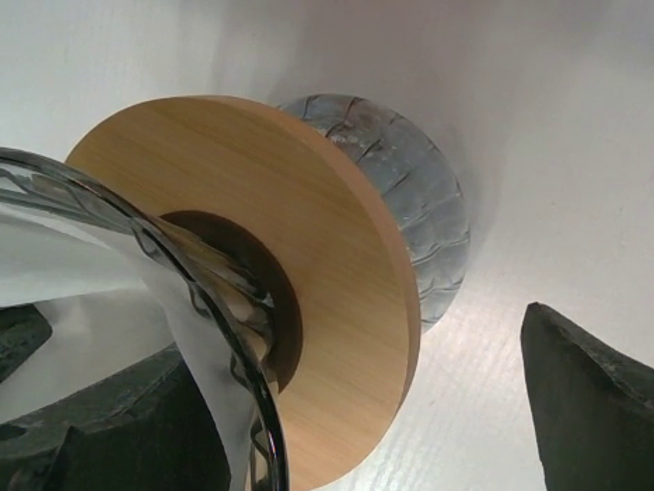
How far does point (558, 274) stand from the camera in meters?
0.237

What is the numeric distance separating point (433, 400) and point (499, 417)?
3.1 centimetres

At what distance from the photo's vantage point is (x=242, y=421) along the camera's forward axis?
0.120 meters

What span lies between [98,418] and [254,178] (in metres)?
0.087

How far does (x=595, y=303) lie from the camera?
0.766 feet

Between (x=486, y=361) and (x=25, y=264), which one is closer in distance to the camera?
(x=25, y=264)

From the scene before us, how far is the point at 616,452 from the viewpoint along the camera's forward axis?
84 mm

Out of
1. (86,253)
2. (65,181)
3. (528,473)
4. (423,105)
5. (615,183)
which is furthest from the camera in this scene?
(528,473)

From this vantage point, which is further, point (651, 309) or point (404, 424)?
point (404, 424)

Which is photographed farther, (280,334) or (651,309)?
(651,309)

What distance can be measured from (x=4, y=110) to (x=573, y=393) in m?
0.328

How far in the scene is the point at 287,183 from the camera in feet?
0.510

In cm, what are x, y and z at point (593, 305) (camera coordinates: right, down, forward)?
(10.8, 2.4, 23.4)

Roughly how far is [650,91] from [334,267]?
0.137 metres

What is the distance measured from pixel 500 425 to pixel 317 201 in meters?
0.168

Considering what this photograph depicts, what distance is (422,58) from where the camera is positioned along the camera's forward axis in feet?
0.774

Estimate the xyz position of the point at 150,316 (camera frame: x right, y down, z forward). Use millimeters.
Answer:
(-42, 17, 151)

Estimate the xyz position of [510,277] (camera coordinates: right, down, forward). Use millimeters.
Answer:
(77, 13, 246)

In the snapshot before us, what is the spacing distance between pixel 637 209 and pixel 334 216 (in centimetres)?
13.2

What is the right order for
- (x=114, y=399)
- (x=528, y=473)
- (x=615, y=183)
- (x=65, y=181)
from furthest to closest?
1. (x=528, y=473)
2. (x=615, y=183)
3. (x=65, y=181)
4. (x=114, y=399)

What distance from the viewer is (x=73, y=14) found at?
300mm

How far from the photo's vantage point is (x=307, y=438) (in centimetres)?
17.6

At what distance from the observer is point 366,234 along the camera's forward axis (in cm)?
15.1
